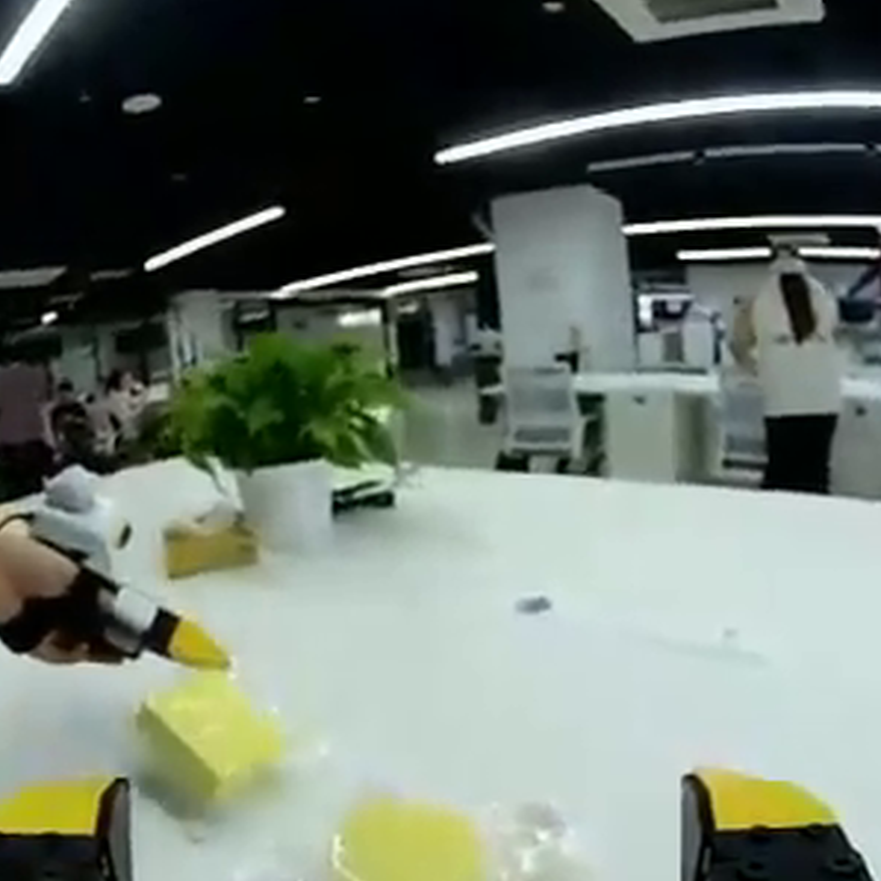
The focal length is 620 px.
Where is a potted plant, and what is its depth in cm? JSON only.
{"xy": [290, 411], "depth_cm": 85.4}
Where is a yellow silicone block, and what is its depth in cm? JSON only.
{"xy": [210, 741], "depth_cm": 37.7}
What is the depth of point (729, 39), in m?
2.205
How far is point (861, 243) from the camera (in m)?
4.447
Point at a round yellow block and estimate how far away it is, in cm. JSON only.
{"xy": [408, 858], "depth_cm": 27.4}
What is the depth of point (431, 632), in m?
0.613
